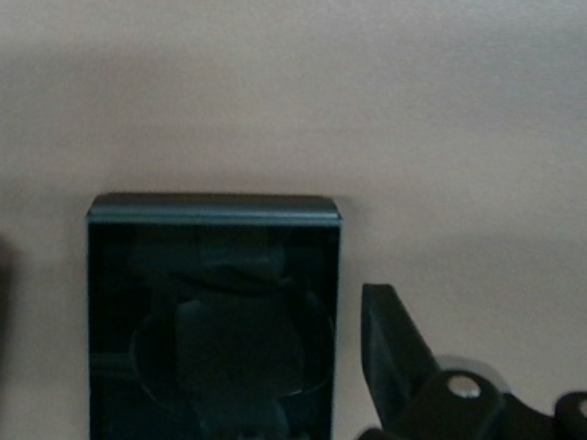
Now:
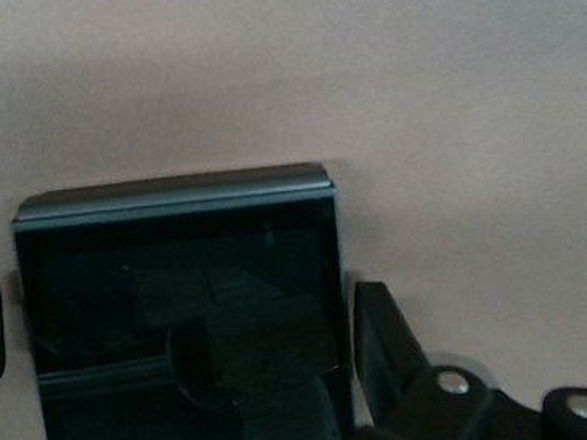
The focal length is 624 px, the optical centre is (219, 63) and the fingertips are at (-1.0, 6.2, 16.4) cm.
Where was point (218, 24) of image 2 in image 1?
[265, 78]
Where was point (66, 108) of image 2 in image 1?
[135, 128]
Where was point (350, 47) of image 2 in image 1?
[366, 109]
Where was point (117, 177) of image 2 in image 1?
[170, 187]
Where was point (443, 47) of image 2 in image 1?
[439, 118]
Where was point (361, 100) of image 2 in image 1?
[369, 152]
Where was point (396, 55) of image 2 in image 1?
[402, 120]
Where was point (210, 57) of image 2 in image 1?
[255, 103]
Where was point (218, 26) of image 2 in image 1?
[265, 79]
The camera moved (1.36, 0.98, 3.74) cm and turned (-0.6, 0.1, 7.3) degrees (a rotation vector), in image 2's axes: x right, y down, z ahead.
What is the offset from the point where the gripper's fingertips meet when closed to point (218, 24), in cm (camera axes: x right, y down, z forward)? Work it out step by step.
Match in image 1: (265, 78)
Lens distortion: small
Corrected for the turn = (265, 78) rotated by (0.6, -0.1, -7.3) degrees = (265, 66)
Disparity in x = 265 - 218 = 47 px
Pixels from centre = 265 - 219 = 46 px
Depth = (focal length * move right - pixels from centre * move ahead) / disparity = (624 * 1.36 - 46 * 3.74) / 47 = (848.64 - 172.04) / 47 = 676.6 / 47 = 14.4 cm
Right of the camera = (x - centre x) * depth / focal length = (218 - 219) * 14.4 / 624 = 0.0 cm
Down from the camera = (y - centre y) * depth / focal length = (24 - 63) * 14.4 / 624 = -0.9 cm
Offset = (right, down, depth) - fingertips = (0.0, -0.9, 14.4) - (-1.0, 6.2, 16.4) = (1.0, -7.1, -2.0) cm
Between the fingers? no
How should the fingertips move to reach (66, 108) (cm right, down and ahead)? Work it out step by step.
Match in image 1: (135, 128)
Lens distortion: small
Corrected for the turn = (135, 128) rotated by (0.6, -0.1, -7.3) degrees = (143, 132)
Disparity in x = 143 - 66 = 77 px
Pixels from centre = 143 - 219 = -76 px
Depth = (focal length * move right - pixels from centre * move ahead) / disparity = (624 * 1.36 - (-76) * 3.74) / 77 = (848.64 - (-284.24)) / 77 = 1132.88 / 77 = 14.7 cm
Right of the camera = (x - centre x) * depth / focal length = (66 - 219) * 14.7 / 624 = -3.6 cm
Down from the camera = (y - centre y) * depth / focal length = (108 - 63) * 14.7 / 624 = 1.1 cm
Offset = (right, down, depth) - fingertips = (-3.6, 1.1, 14.7) - (-1.0, 6.2, 16.4) = (-2.6, -5.1, -1.7) cm
Between the fingers? no
